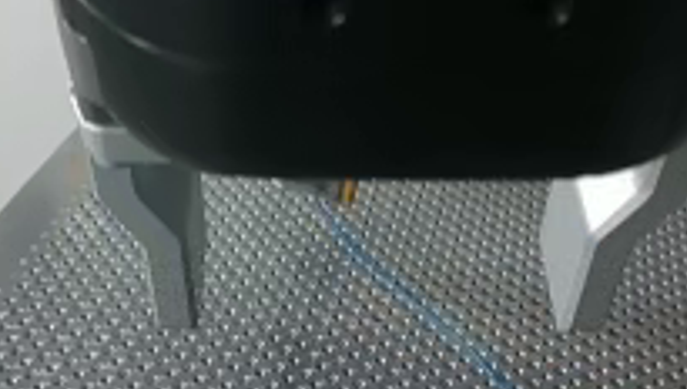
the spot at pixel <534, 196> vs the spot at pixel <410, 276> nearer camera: The spot at pixel <410, 276>.
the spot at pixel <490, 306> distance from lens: 807 mm.
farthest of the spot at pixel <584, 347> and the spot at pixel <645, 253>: The spot at pixel <645, 253>.
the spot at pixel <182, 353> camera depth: 723 mm.
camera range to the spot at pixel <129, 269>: 802 mm.
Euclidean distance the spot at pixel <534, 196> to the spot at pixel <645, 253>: 117 mm.
